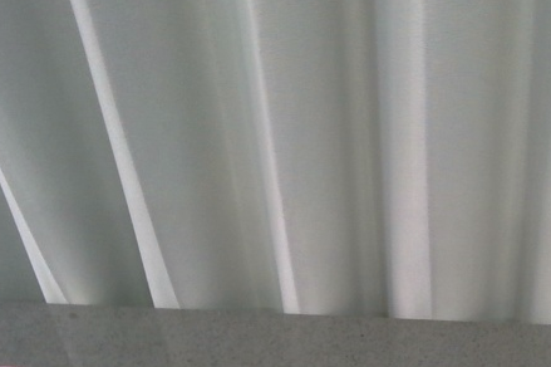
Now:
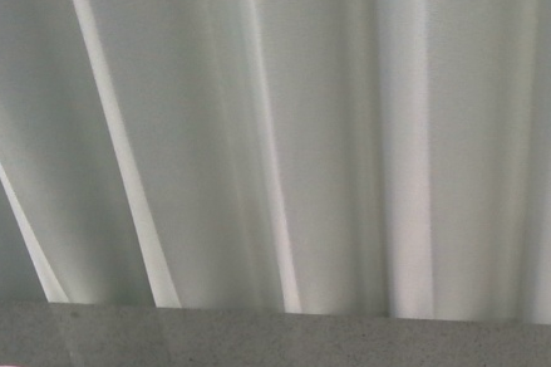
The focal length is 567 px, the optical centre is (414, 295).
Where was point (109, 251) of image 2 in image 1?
[108, 253]
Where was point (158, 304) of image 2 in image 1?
[157, 305]
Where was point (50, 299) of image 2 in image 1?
[49, 300]
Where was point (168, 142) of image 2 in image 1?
[166, 143]
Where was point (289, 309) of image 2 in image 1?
[287, 310]
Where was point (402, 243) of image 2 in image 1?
[400, 243]
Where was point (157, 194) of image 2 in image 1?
[155, 195]
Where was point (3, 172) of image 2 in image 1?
[1, 174]
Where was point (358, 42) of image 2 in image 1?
[355, 42]
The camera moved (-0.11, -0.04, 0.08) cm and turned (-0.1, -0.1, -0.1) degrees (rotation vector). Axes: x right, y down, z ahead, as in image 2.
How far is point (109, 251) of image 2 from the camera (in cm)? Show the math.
In image 1: (108, 253)
Lens distortion: small
With the camera's turn undone = (108, 253) rotated by (0.1, 0.1, 0.1) degrees = (109, 252)
Shift in y = 252 − 251 = 1 px, too small to triangulate
Estimated depth ≈ 69.4 cm
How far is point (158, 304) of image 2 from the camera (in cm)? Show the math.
In image 1: (157, 305)
Lens distortion: small
With the camera's turn undone = (157, 305) rotated by (0.1, 0.1, 0.1) degrees = (158, 304)
Shift in x = 158 − 158 = 0 px, too small to triangulate
Estimated depth ≈ 68.6 cm
